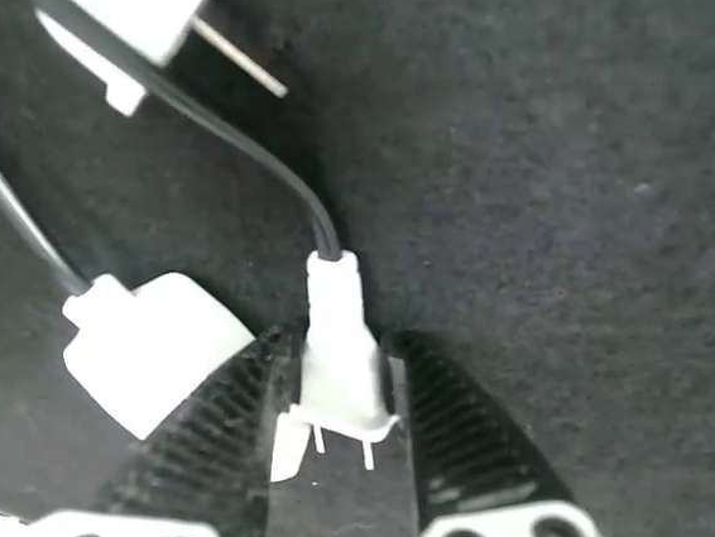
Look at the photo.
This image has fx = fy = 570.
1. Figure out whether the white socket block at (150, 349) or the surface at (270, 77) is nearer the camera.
surface at (270, 77)
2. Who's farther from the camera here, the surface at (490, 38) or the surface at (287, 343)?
surface at (287, 343)
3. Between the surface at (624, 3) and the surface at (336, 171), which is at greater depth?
surface at (336, 171)
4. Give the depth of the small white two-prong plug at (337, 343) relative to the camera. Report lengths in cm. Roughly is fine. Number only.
12
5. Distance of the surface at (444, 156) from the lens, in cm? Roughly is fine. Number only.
9
